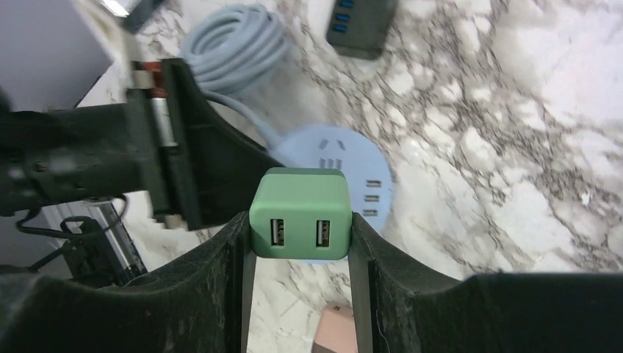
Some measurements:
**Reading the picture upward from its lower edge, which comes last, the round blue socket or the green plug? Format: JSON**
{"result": "the round blue socket"}

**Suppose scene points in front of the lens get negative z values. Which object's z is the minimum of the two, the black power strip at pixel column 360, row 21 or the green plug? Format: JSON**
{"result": "the black power strip"}

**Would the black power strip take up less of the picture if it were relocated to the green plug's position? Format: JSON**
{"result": "no"}

